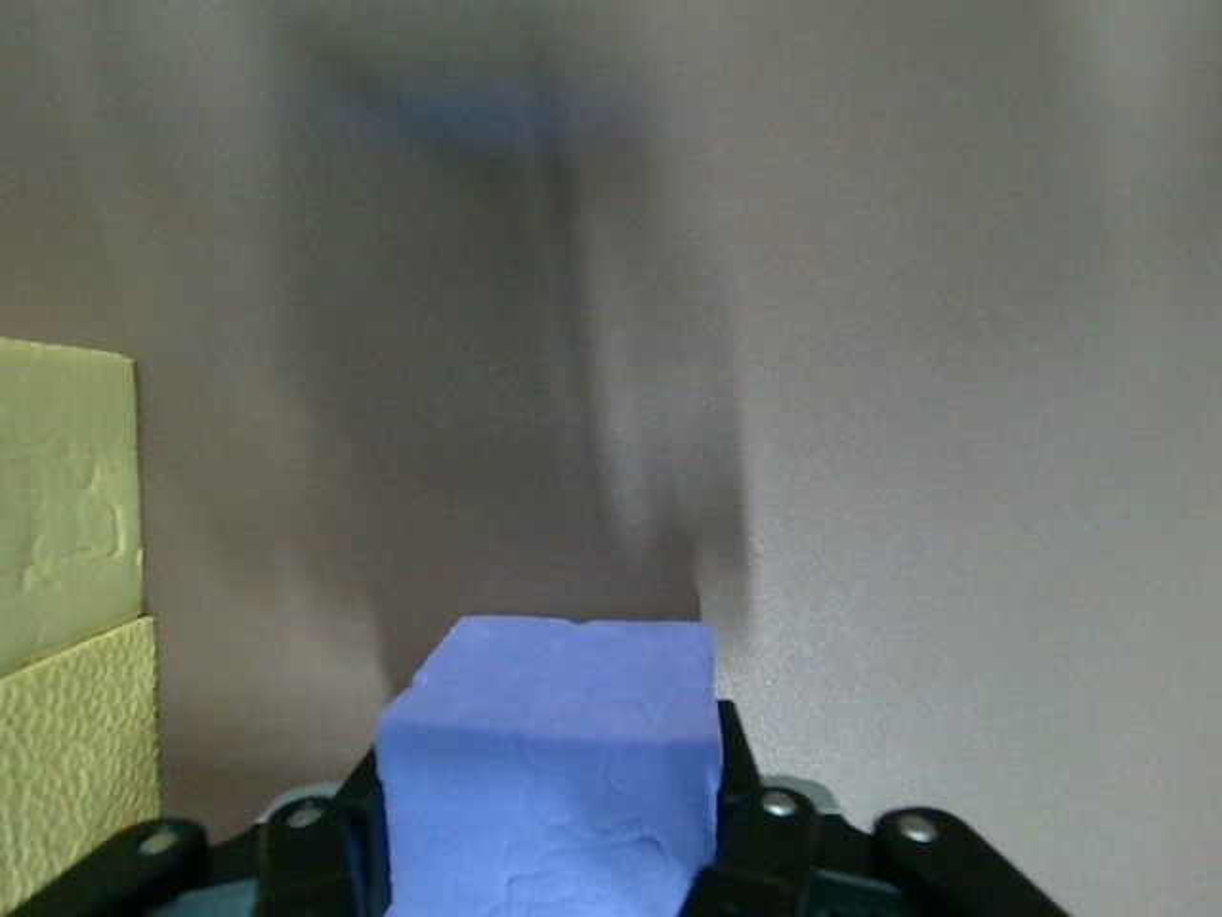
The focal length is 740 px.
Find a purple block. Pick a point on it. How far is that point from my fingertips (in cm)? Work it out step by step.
Where the fingertips would meet: at (567, 730), depth ~ 16.4 cm
Purple block: at (548, 749), depth ~ 11.8 cm
Ahead = object depth - fingertip depth = 11.8 - 16.4 = -4.6 cm
Right of the fingertips ~ 0.0 cm
Down from the fingertips ~ -1.4 cm
Total distance = sqrt(ahead**2 + right**2 + down**2) = sqrt((-4.6)**2 + 0.0**2 + (-1.4)**2) = 4.8 cm
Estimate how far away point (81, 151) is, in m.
0.171
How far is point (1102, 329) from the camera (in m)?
0.176
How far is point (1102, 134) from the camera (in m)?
0.173
